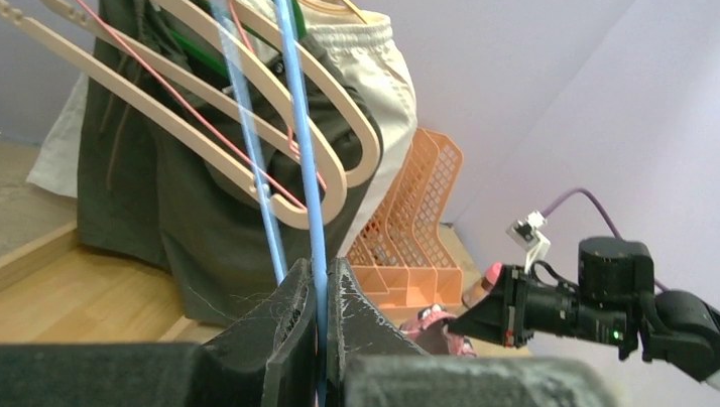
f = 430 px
1. Could you estimate how far the shorts at (435, 325) is from the camera? [cm]
Roughly 58.8 centimetres
2. Answer this for the image: point (502, 46) closer to the camera than point (83, 282)? Reply YES or NO.
NO
3. I need to know which is nearer the camera, point (638, 38) or point (671, 280).
Point (671, 280)
4. What's the front-to-back distance from point (328, 121) to point (652, 113), relative to the camera? [cm]
Roughly 42.7 centimetres
5. Camera-to-point (553, 26) range? [cm]
Roughly 98.3 centimetres
6. I'm wondering how far point (83, 282) is from the shorts at (435, 325). [cm]
Roughly 50.4 centimetres
